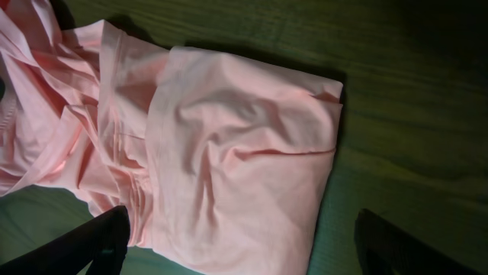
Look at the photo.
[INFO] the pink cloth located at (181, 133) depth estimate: 216 mm
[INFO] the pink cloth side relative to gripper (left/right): left
